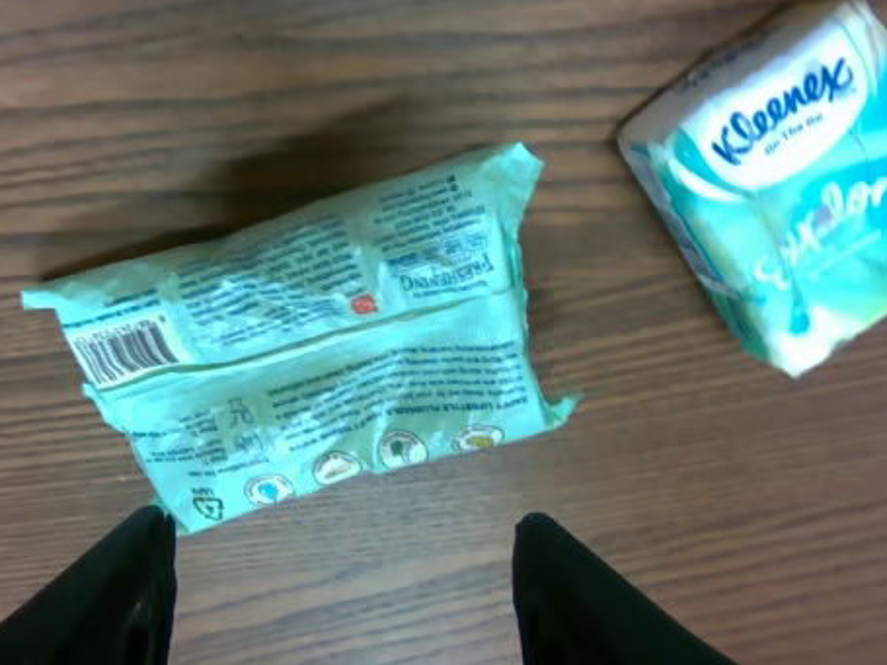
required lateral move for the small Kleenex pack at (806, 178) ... right
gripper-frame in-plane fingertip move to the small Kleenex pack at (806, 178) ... right: 9.8cm, up: 4.0cm
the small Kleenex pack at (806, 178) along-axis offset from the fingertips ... 6.7cm
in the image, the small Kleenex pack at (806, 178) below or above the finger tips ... above
